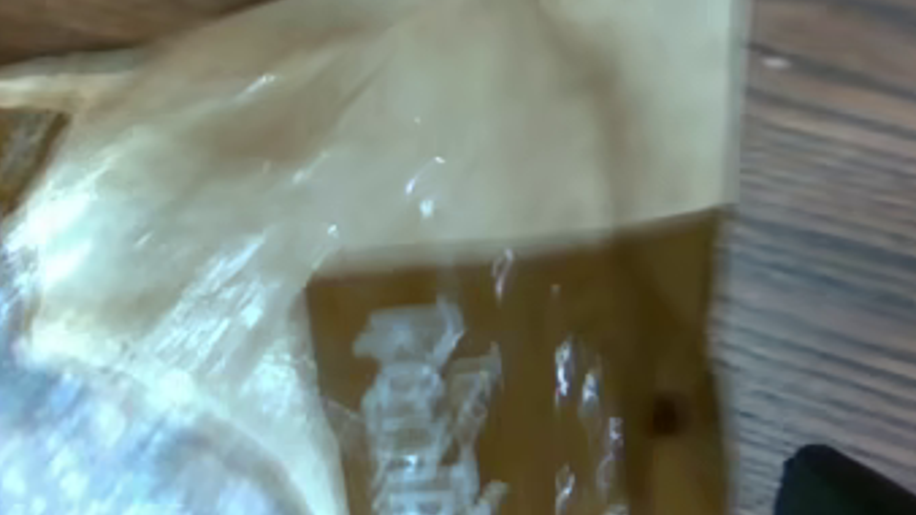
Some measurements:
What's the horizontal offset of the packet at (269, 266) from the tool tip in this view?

Approximately 21mm left.

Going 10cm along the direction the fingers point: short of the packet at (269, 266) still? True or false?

false

